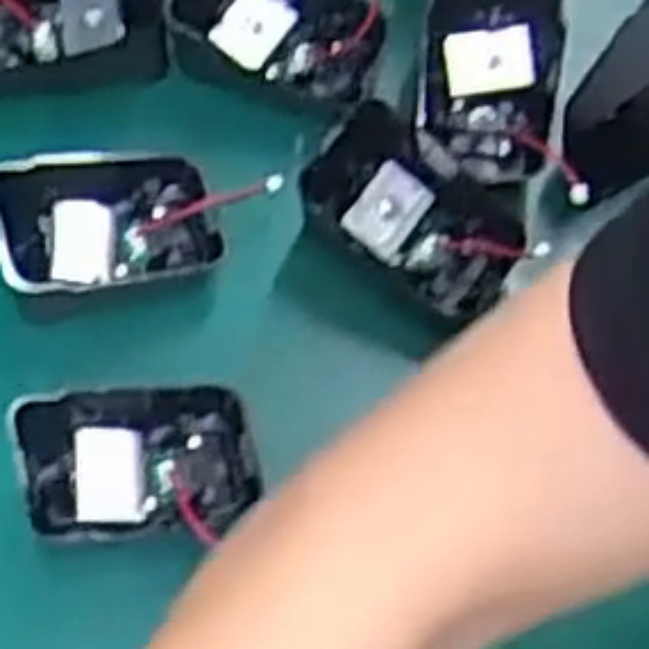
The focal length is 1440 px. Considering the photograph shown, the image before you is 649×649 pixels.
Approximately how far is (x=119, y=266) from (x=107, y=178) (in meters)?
0.028

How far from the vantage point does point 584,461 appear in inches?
10.87

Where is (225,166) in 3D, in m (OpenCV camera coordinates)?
(-0.033, -0.053, 0.489)

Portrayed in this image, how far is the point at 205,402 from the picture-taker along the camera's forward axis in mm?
428

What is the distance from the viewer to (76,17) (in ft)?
1.572

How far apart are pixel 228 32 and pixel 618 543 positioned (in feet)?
0.842

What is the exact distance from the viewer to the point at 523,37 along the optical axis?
481 mm

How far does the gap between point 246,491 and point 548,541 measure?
156mm

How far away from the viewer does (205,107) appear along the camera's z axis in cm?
49.6

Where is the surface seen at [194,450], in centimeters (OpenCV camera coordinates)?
(-3.9, 3.8, 43.1)

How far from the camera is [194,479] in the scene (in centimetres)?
42.7

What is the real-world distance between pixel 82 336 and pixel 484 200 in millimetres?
136

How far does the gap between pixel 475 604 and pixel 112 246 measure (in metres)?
0.217

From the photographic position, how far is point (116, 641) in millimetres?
429

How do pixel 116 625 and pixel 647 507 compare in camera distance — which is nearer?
pixel 647 507

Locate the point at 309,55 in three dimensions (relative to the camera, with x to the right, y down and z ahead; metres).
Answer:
(-0.005, -0.088, 0.482)

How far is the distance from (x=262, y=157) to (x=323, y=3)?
0.055 meters

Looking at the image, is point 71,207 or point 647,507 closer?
point 647,507

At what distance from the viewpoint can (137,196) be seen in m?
0.461

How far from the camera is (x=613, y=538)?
11.11 inches
